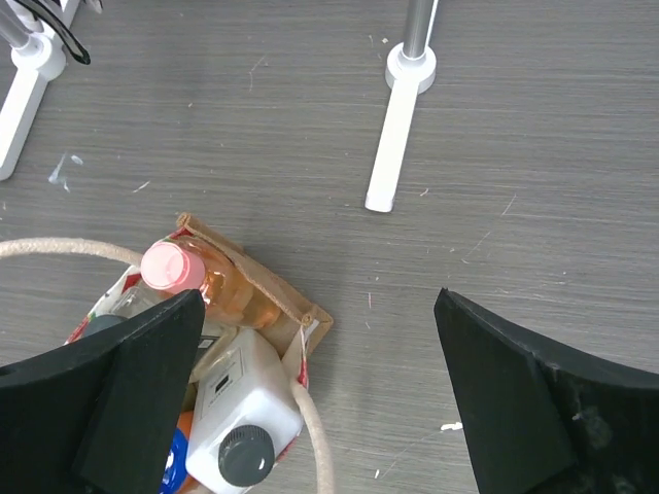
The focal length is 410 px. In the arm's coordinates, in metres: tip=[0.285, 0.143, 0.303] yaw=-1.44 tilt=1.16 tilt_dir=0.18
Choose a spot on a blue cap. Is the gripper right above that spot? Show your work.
Blue cap: at (175, 475)
Where the gripper would land: (354, 345)
Gap right in the image ~ -0.123 m
Gap up in the image ~ -0.096 m
Image right, in the arm's axes = (cos(yaw), sin(yaw)) = (cos(-1.44), sin(-1.44)) = (0.130, -0.991)
Image up, in the arm's axes = (-sin(yaw), cos(yaw)) = (0.991, 0.130)
Move = gap right * image right + gap up * image up = -0.123 * (0.130, -0.991) + (-0.096) * (0.991, 0.130) = (-0.111, 0.109) m
Goal = tip + move = (0.285, 0.143) + (-0.111, 0.109) = (0.174, 0.252) m
Length of the move = sqrt((-0.111)**2 + 0.109**2) = 0.156 m
Lined up (within 0.02 m)? 0.156 >= 0.02, so no
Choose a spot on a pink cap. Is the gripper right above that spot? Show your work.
Pink cap: at (170, 268)
Where the gripper would land: (354, 345)
Gap right in the image ~ -0.105 m
Gap up in the image ~ 0.038 m
Image right, in the arm's axes = (cos(yaw), sin(yaw)) = (cos(-1.44), sin(-1.44)) = (0.130, -0.991)
Image up, in the arm's axes = (-sin(yaw), cos(yaw)) = (0.991, 0.130)
Move = gap right * image right + gap up * image up = -0.105 * (0.130, -0.991) + 0.038 * (0.991, 0.130) = (0.024, 0.109) m
Goal = tip + move = (0.285, 0.143) + (0.024, 0.109) = (0.309, 0.252) m
Length of the move = sqrt(0.024**2 + 0.109**2) = 0.112 m
Lined up (within 0.02 m)? 0.112 >= 0.02, so no
